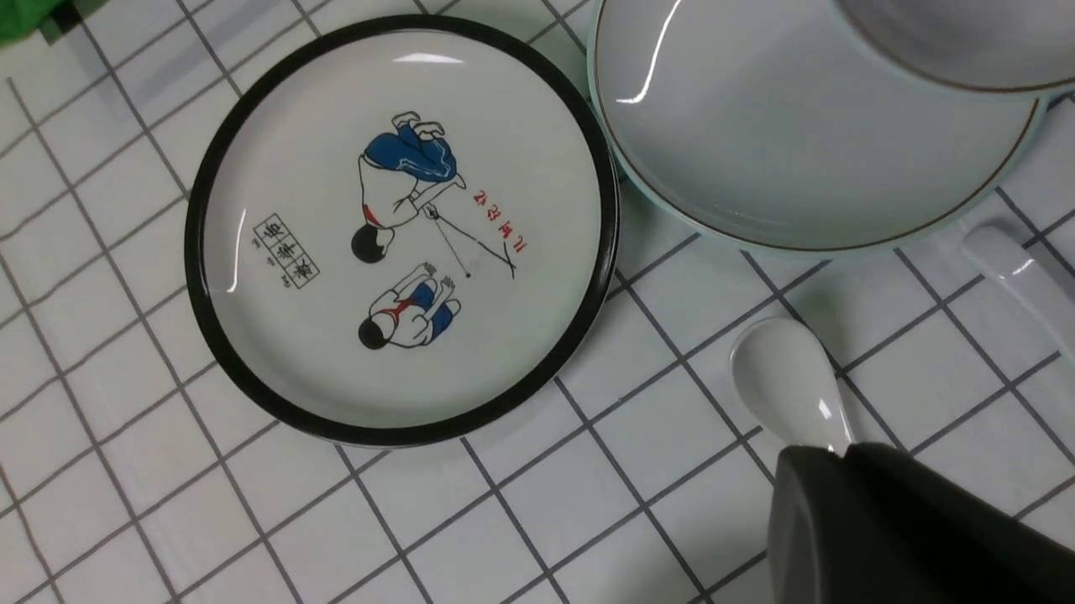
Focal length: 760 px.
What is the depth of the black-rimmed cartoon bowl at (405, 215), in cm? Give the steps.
Real span: about 18.6 cm
Edge pixels: (186, 231), (617, 231)
Span in pixels = 617 - 186 = 431 px
Distance from the camera = focal length * real span / span in pixels = 760 * 18.6 / 431 = 32.8 cm
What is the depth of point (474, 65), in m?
0.33
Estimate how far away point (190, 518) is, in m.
0.33
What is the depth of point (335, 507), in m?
0.32
